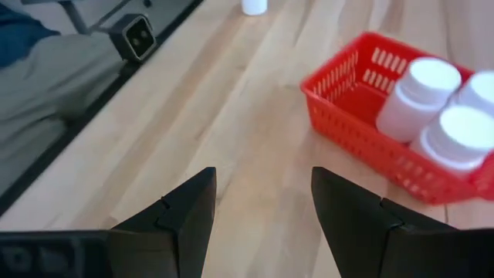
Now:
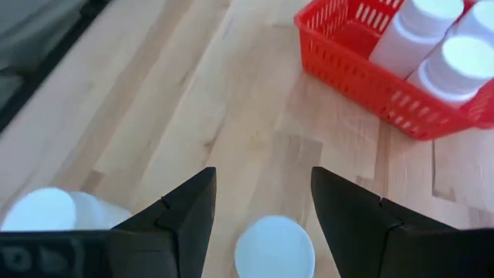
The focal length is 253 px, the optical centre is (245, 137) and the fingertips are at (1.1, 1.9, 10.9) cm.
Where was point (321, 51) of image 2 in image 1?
[326, 114]
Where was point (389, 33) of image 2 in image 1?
[391, 99]
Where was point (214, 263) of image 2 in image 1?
out of view
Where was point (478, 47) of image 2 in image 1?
[475, 118]
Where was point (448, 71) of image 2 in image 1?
[446, 140]
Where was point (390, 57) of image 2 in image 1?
[393, 122]
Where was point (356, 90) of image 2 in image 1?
[361, 152]
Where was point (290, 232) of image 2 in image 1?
out of view
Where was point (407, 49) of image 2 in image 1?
[408, 116]
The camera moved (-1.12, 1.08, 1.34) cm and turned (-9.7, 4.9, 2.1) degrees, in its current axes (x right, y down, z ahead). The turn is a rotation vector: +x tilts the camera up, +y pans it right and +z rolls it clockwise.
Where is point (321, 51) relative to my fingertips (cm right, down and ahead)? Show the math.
In image 1: (326, 114)
Lens distortion: small
Without the rotation = (326, 114) rotated by (9.7, -4.9, -2.1) degrees = (303, 68)
Shift in x = 303 - 321 = -18 px
Pixels from centre = 303 - 245 = 58 px
Depth = (focal length · move right - pixels from centre · move ahead) / shift = (253 · (-1.12) - 58 · 1.34) / (-18) = (-283.36 - 77.72) / (-18) = -361.08 / (-18) = 20.1 cm
Right of the camera = (x - centre x) · depth / focal length = (321 - 245) · 20.1 / 253 = 6.0 cm
Down from the camera = (y - centre y) · depth / focal length = (51 - 137) · 20.1 / 253 = -6.8 cm
From the fingertips = (right, down, depth) - fingertips = (6.0, -6.8, 20.1) - (1.1, 1.9, 10.9) = (4.9, -8.7, 9.2) cm
Would the fingertips close on that exact spot? no
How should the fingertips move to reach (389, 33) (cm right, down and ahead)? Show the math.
In image 1: (391, 99)
Lens distortion: small
Without the rotation = (391, 99) rotated by (9.7, -4.9, -2.1) degrees = (367, 51)
Shift in x = 367 - 389 = -22 px
Pixels from centre = 367 - 245 = 122 px
Depth = (focal length · move right - pixels from centre · move ahead) / shift = (253 · (-1.12) - 122 · 1.34) / (-22) = (-283.36 - 163.48) / (-22) = -446.84 / (-22) = 20.3 cm
Right of the camera ≈ 11.7 cm
Down from the camera ≈ -8.5 cm
From the fingertips = (right, down, depth) - fingertips = (11.7, -8.5, 20.3) - (1.1, 1.9, 10.9) = (10.6, -10.4, 9.4) cm
Would the fingertips close on that exact spot? no
